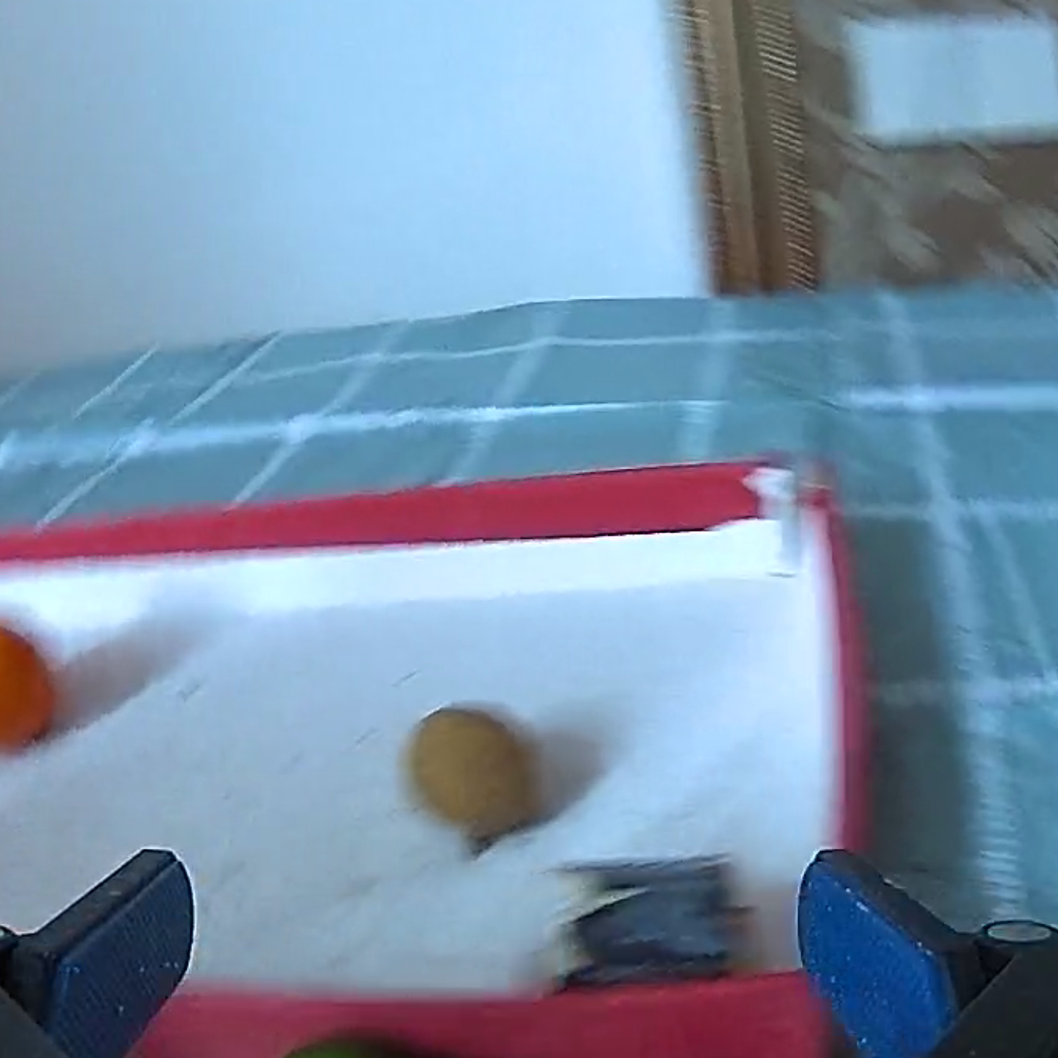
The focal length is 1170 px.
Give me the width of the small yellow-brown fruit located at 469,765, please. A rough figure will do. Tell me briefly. It measures about 0.03 metres.
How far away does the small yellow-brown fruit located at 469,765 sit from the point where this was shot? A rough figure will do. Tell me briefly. That's 0.25 metres.
